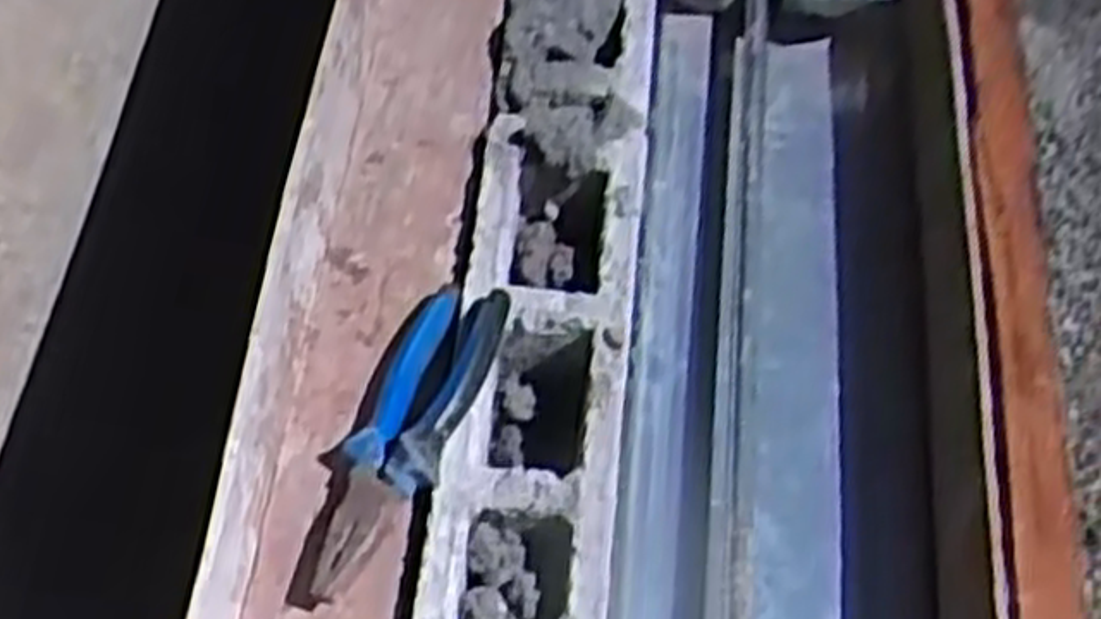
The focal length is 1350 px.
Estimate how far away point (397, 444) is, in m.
0.683
